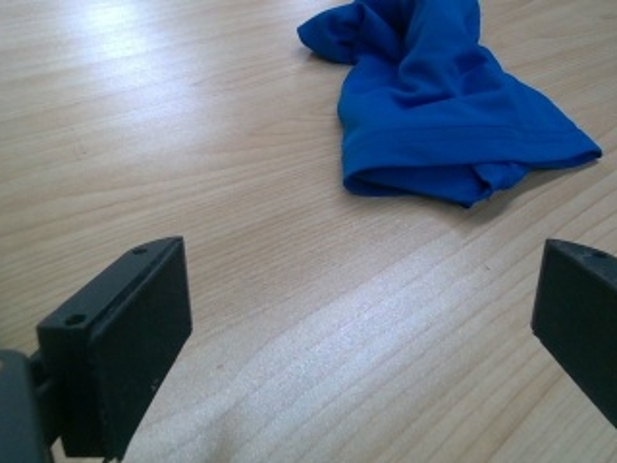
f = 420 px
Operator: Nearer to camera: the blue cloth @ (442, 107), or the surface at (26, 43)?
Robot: the blue cloth @ (442, 107)
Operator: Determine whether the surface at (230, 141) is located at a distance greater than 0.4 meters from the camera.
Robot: no
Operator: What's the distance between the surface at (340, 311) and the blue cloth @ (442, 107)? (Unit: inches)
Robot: 4.5 inches
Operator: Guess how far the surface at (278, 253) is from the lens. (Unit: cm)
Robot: 18.0 centimeters
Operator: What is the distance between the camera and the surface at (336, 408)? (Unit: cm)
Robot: 14.3 centimeters
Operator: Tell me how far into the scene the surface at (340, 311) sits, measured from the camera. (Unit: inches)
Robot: 6.5 inches
